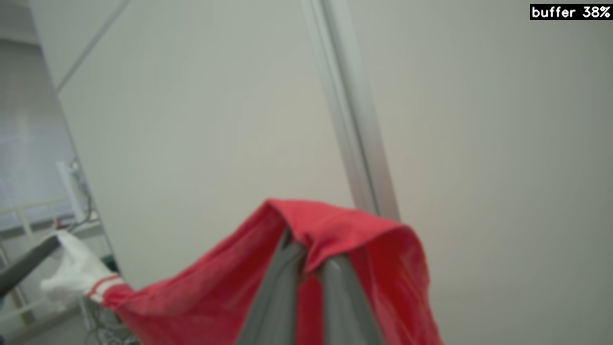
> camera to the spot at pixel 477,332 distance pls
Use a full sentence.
From where the picture was taken, the spot at pixel 477,332 is about 34.3 cm away.
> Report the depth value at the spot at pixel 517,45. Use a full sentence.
Relative to the camera, the spot at pixel 517,45 sits at a depth of 27.3 cm.
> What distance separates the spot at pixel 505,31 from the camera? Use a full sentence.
The camera sees the spot at pixel 505,31 at a depth of 27.6 cm.
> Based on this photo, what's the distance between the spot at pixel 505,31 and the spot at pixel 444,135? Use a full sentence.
The distance of the spot at pixel 505,31 from the spot at pixel 444,135 is about 14.1 cm.
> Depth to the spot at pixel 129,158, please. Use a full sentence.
The distance from the camera to the spot at pixel 129,158 comes out to 68.8 cm.
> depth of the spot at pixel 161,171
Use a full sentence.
The spot at pixel 161,171 has a depth from the camera of 63.3 cm.
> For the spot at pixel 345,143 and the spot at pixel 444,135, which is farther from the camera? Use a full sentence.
Of the spot at pixel 345,143 and the spot at pixel 444,135, the more distant from the viewpoint is the spot at pixel 345,143.
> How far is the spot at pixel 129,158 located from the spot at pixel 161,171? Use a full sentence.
The Euclidean distance from the spot at pixel 129,158 to the spot at pixel 161,171 measures 14.6 cm.
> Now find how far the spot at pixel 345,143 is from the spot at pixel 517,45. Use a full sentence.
distance from the spot at pixel 517,45 to the spot at pixel 345,143 is roughly 25.4 cm
